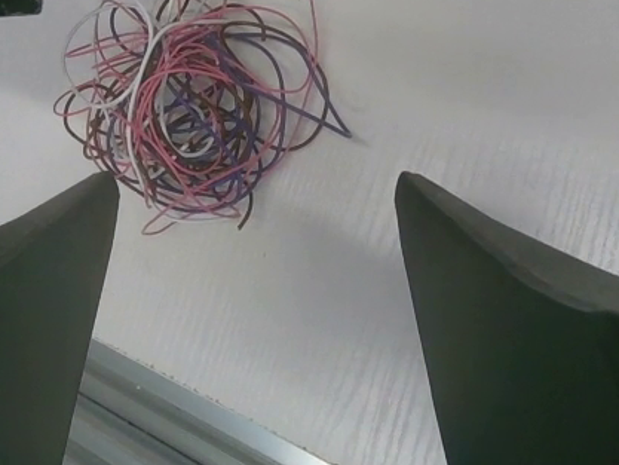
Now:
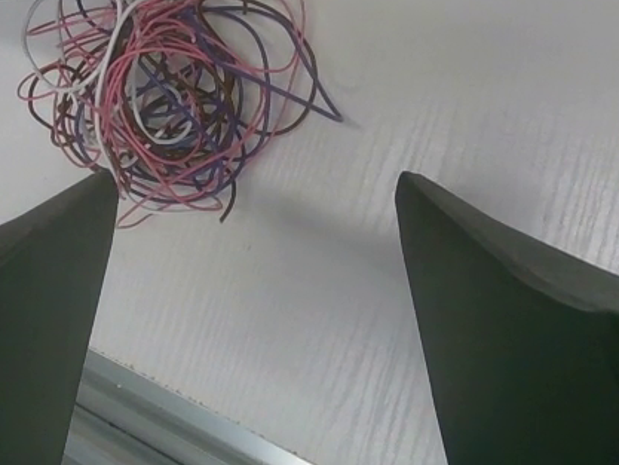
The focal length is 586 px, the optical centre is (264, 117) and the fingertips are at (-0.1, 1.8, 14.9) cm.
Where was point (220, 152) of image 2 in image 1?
[238, 165]
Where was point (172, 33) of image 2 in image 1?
[197, 56]
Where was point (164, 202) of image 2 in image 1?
[185, 211]
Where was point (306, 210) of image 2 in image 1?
[317, 220]
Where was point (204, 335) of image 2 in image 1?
[220, 336]
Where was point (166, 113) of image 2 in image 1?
[190, 129]
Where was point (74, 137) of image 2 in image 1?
[105, 151]
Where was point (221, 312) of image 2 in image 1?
[238, 315]
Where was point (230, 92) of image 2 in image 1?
[249, 111]
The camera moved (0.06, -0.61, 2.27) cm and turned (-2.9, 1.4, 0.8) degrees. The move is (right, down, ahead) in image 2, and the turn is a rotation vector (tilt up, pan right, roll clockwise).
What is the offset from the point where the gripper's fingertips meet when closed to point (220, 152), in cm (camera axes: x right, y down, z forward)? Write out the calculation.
Same point in image 1: (238, 165)
Lens distortion: small
With the camera's turn undone = (238, 165) rotated by (2.9, -1.4, -0.8) degrees = (224, 136)
Disparity in y = 136 - 152 = -16 px
Pixels from centre = 136 - 117 = 19 px
Depth = (focal length * move down - pixels from centre * move ahead) / disparity = (586 * (-0.61) - 19 * 2.27) / (-16) = (-357.46 - 43.13) / (-16) = -400.59 / (-16) = 25.0 cm
Right of the camera = (x - centre x) * depth / focal length = (220 - 264) * 25.0 / 586 = -1.9 cm
Down from the camera = (y - centre y) * depth / focal length = (152 - 117) * 25.0 / 586 = 1.5 cm
Offset = (right, down, depth) - fingertips = (-1.9, 1.5, 25.0) - (-0.1, 1.8, 14.9) = (-1.8, -0.3, 10.1) cm
Between the fingers? no
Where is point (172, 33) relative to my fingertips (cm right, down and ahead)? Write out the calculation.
Same point in image 1: (197, 56)
Lens distortion: small
With the camera's turn undone = (197, 56) rotated by (2.9, -1.4, -0.8) degrees = (181, 27)
Disparity in x = 181 - 172 = 9 px, too small to triangulate
Depth: about 25.4 cm
Right of the camera = (x - centre x) * depth / focal length = (172 - 264) * 25.4 / 586 = -4.0 cm
Down from the camera = (y - centre y) * depth / focal length = (33 - 117) * 25.4 / 586 = -3.6 cm
Offset = (right, down, depth) - fingertips = (-4.0, -3.6, 25.4) - (-0.1, 1.8, 14.9) = (-3.9, -5.4, 10.5) cm
Between the fingers? no
